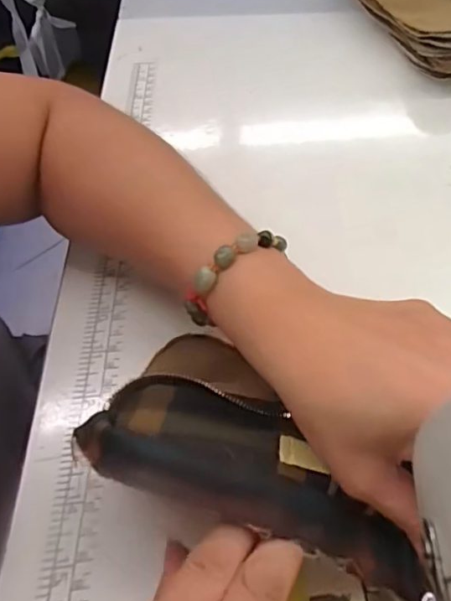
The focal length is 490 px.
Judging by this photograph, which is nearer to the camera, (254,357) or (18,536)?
(254,357)

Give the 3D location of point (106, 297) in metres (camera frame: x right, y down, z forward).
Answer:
(-0.073, -0.006, 0.338)

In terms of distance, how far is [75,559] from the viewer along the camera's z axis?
0.278 metres

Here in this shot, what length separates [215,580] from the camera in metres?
0.209

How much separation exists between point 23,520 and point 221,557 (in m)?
0.120

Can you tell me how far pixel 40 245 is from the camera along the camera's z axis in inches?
30.17

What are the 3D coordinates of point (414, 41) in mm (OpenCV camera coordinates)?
(173, -236, 392)

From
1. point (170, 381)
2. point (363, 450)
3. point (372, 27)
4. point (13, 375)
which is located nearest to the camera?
point (363, 450)

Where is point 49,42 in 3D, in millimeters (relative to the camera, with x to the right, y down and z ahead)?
(-206, -305, 563)

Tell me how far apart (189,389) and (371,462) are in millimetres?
100

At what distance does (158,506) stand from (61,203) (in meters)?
0.169

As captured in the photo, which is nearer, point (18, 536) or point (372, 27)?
point (18, 536)

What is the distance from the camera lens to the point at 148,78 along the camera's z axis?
43.7cm

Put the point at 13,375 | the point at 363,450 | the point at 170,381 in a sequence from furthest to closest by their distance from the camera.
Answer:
the point at 13,375 > the point at 170,381 > the point at 363,450

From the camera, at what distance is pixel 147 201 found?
28.2cm

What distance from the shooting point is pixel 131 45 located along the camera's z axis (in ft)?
1.506

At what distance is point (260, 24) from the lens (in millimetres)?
464

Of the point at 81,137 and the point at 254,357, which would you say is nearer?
the point at 254,357

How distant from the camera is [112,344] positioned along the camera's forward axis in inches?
12.76

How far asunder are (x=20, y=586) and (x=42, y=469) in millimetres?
47

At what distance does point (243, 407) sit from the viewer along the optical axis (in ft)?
0.910

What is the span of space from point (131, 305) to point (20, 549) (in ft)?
0.418
